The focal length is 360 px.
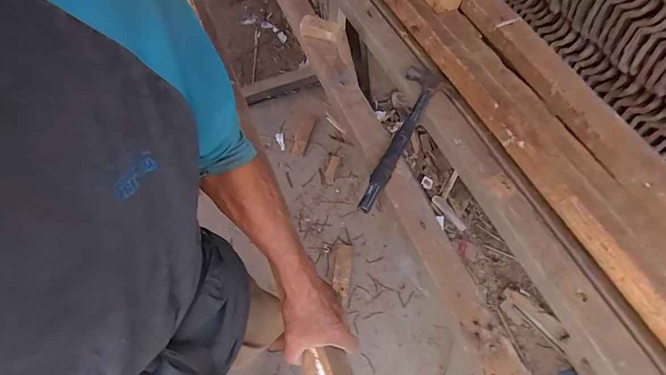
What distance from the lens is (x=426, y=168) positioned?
1.518 m

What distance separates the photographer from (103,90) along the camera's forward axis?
20.0cm

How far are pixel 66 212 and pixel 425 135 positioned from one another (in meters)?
1.485

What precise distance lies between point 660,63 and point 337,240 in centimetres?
120.6

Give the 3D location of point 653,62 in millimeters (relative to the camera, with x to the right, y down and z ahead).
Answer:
(1022, -397, 1137)

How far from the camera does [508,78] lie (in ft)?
2.254

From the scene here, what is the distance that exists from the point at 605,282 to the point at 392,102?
4.165 feet

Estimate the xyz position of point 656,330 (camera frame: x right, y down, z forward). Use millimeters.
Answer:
(435, 192, 479)

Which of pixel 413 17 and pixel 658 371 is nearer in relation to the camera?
pixel 658 371

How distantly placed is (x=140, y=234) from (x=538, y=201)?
58.3 cm

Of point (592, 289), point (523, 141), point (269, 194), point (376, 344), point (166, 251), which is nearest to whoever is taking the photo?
point (166, 251)

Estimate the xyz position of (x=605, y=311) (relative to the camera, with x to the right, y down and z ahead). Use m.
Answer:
(0.394, 0.179, 0.517)

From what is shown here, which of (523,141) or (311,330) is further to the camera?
(523,141)

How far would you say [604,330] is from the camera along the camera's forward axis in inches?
19.97

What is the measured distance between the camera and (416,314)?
1.252 metres

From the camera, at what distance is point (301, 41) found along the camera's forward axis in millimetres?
807

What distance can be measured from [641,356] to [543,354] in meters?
0.870

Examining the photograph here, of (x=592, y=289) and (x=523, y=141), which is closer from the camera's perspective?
(x=592, y=289)

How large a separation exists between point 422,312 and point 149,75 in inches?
48.28

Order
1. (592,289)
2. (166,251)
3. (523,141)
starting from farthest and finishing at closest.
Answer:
(523,141)
(592,289)
(166,251)

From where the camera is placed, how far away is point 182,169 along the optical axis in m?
0.281

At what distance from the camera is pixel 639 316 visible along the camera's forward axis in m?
0.495

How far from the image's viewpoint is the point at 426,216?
59.1cm
